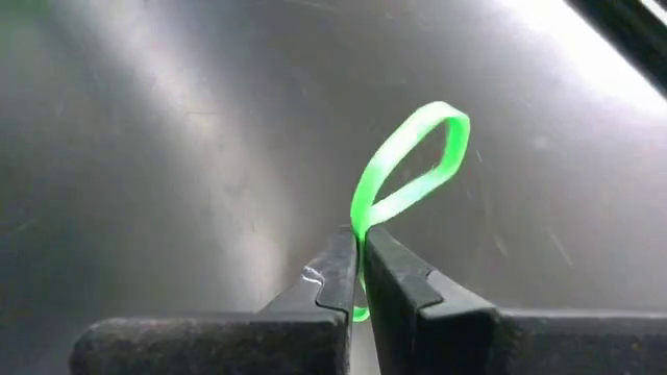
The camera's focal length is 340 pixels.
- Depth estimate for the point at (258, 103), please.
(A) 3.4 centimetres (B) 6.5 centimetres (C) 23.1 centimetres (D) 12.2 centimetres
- C
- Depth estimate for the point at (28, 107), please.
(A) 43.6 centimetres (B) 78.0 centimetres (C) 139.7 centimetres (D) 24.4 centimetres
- D
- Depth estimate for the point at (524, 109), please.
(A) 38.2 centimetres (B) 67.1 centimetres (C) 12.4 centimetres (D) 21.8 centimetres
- D
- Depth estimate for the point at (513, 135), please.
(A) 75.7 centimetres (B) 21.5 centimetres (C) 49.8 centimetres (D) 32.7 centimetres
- B
